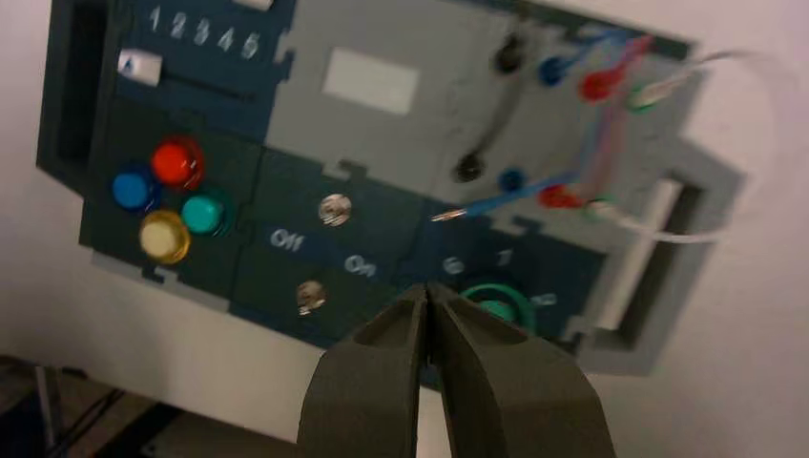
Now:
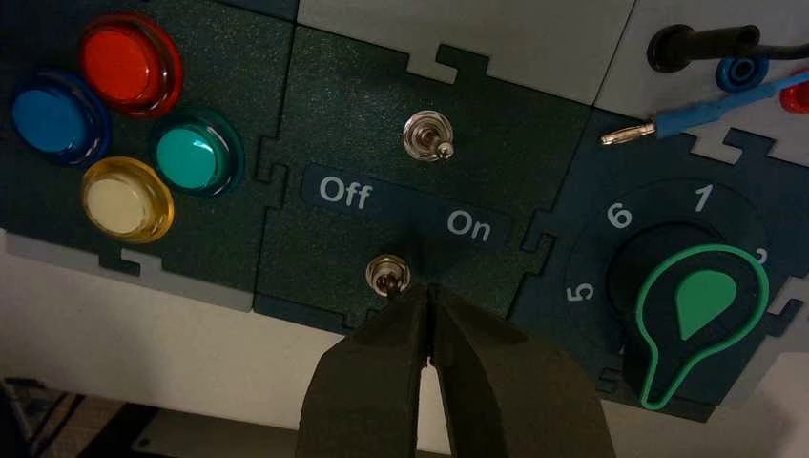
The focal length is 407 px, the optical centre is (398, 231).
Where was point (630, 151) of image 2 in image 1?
[455, 225]
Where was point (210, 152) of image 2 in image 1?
[212, 211]
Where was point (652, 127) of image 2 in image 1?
[463, 211]
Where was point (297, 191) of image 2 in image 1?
[259, 237]
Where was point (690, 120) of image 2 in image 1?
[485, 208]
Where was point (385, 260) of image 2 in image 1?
[309, 285]
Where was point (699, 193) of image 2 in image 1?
[500, 254]
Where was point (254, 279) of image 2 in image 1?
[231, 290]
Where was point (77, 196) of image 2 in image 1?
[136, 231]
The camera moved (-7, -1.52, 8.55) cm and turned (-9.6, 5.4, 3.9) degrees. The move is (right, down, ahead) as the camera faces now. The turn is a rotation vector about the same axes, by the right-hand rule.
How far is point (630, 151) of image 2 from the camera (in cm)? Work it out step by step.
In image 1: (455, 225)
Lens distortion: small
Without the rotation = (455, 225) rotated by (9.6, -5.4, -3.9) degrees = (414, 154)
Parallax in x = 414 - 630 = -216 px
Pixels from centre = 414 - 398 = 16 px
Depth = (focal length * move right - pixels from centre * move ahead) / parallax = (407 * (-7) - 16 * 8.55) / (-216) = (-2849 - 136.8) / (-216) = -2985.8 / (-216) = 13.8 cm
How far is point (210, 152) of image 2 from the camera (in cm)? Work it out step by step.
In image 1: (212, 211)
Lens distortion: small
Without the rotation = (212, 211) rotated by (9.6, -5.4, -3.9) degrees = (155, 154)
Parallax in x = 155 - 210 = -55 px
Pixels from centre = 155 - 398 = -243 px
Depth = (focal length * move right - pixels from centre * move ahead) / parallax = (407 * (-7) - (-243) * 8.55) / (-55) = (-2849 - (-2077.65)) / (-55) = -771.35 / (-55) = 14.0 cm
